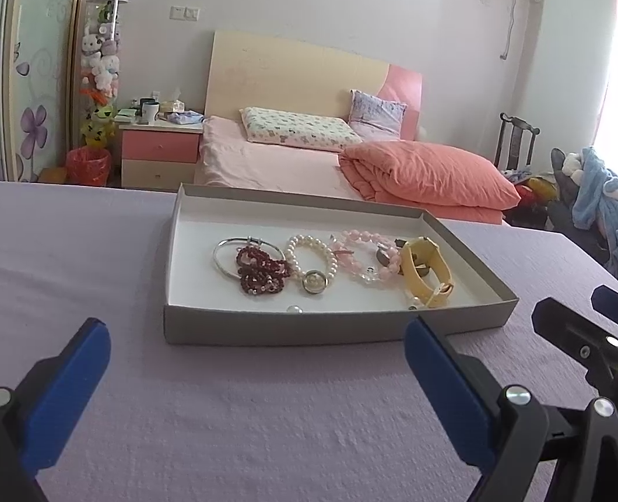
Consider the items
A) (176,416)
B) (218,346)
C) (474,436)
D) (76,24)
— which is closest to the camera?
(474,436)

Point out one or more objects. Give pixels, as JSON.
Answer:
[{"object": "dark band", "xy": [390, 255]}]

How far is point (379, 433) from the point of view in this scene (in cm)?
20.6

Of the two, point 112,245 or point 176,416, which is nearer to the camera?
point 176,416

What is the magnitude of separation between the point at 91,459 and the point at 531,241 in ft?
2.349

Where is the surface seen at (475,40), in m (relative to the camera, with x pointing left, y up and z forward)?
(-1.415, 1.632, 2.306)

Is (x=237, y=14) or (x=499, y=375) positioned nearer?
(x=499, y=375)

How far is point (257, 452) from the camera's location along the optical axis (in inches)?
6.98

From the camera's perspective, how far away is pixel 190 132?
69.75 inches

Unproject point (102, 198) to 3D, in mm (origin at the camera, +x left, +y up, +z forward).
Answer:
(243, 60, 372)

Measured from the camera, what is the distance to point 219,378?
21.6cm

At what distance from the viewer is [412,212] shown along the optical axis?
0.478m

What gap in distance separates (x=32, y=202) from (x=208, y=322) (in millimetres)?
293

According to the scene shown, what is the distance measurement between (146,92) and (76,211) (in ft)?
6.297

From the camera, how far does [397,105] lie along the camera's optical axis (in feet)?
7.412

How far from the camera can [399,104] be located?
2279 mm

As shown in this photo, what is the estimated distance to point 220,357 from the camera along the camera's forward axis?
230 mm

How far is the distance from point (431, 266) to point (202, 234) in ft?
0.816
